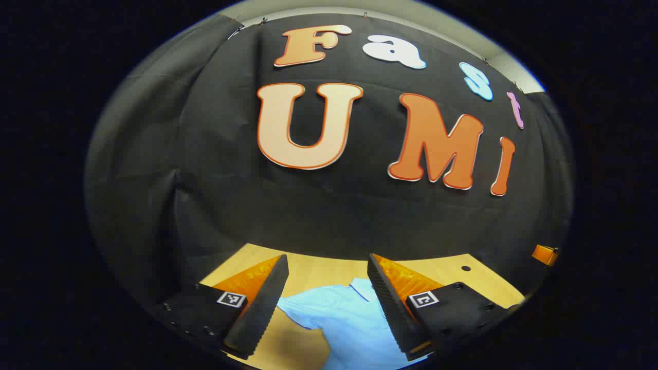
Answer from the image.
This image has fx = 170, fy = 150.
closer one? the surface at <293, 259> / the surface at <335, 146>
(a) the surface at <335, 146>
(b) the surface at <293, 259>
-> (a) the surface at <335, 146>
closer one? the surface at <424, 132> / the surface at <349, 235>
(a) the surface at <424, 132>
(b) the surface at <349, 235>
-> (a) the surface at <424, 132>
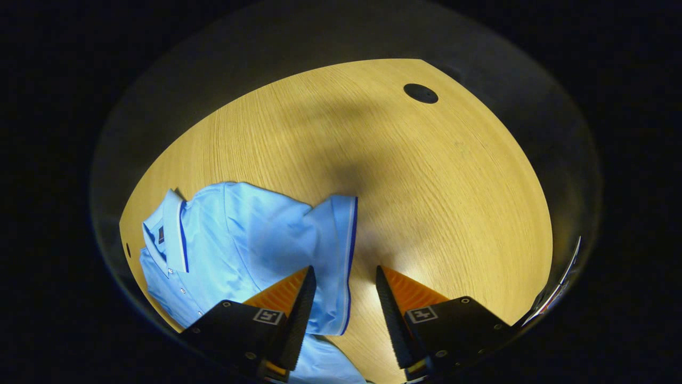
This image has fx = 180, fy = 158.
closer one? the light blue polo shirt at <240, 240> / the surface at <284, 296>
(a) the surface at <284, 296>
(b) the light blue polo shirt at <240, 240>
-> (a) the surface at <284, 296>
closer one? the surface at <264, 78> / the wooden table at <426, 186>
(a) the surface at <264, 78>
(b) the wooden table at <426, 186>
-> (b) the wooden table at <426, 186>
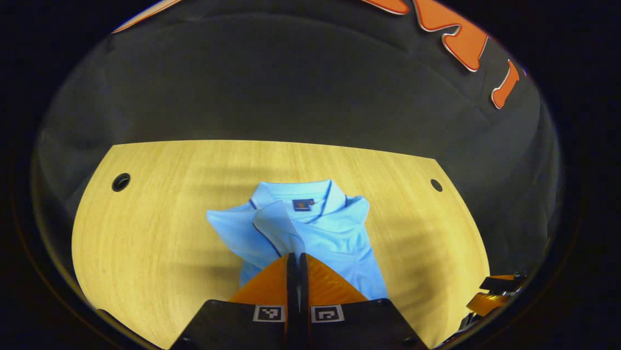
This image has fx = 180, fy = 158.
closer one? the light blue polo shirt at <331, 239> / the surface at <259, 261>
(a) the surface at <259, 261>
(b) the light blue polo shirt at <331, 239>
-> (a) the surface at <259, 261>
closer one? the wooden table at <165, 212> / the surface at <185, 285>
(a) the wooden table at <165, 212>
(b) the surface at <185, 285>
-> (b) the surface at <185, 285>
